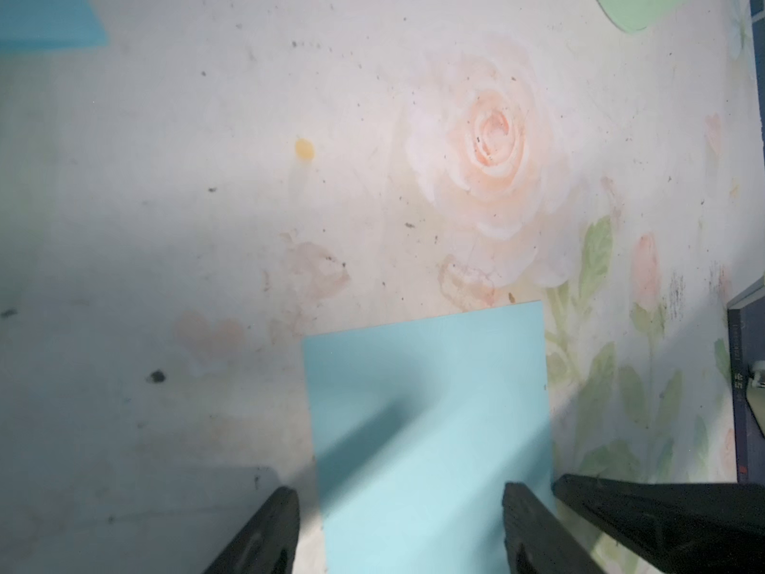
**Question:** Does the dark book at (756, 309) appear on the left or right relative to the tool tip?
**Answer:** That's right.

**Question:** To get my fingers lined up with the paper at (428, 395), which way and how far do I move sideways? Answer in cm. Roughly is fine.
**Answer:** Probably 1 centimeter right.

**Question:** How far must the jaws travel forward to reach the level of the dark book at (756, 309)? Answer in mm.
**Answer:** The dark book at (756, 309): 220 millimeters.

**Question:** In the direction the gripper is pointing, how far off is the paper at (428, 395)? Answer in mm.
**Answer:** Still 33 millimeters.

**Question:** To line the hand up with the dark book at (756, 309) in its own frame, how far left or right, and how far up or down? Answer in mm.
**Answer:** Go 354 millimeters right and 57 millimeters down.

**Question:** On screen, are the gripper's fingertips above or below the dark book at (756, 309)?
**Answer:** The gripper's fingertips appear below the dark book at (756, 309) in the picture.

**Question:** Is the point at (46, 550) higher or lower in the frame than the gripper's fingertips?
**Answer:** The point at (46, 550) is lower in the frame.

